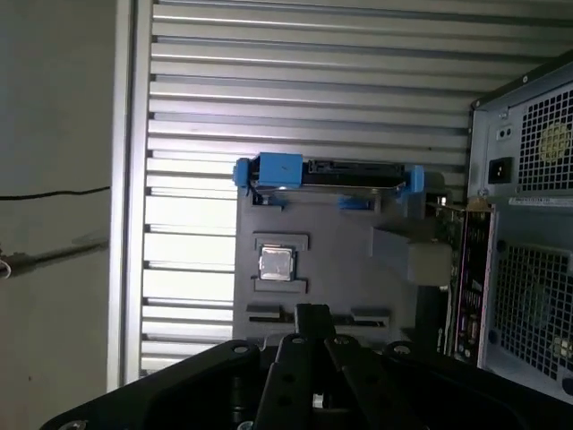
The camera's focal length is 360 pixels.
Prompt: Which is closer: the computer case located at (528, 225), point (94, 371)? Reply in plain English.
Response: Between point (94, 371) and the computer case located at (528, 225), the nearer to the camera turns out to be the computer case located at (528, 225).

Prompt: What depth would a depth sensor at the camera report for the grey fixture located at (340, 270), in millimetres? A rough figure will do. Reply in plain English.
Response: The depth of the grey fixture located at (340, 270) is 371 mm.

